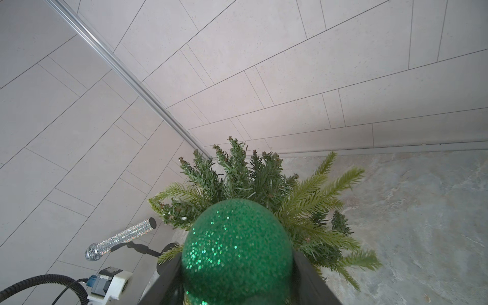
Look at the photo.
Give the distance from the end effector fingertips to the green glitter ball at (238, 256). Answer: 3 cm.
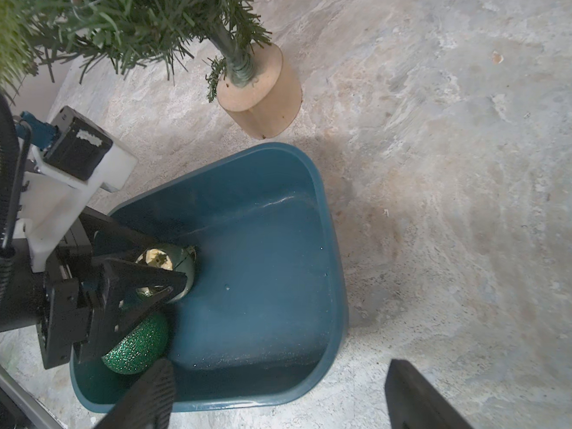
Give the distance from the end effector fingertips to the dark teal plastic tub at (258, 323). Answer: 17 cm.
